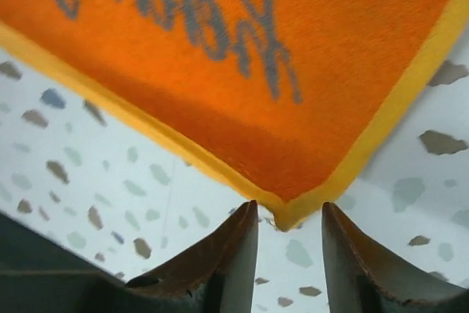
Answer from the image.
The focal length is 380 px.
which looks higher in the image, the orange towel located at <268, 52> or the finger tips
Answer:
the orange towel located at <268, 52>
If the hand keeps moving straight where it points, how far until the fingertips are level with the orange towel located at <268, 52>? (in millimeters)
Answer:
54 mm
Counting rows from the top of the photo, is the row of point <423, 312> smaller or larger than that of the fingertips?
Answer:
larger
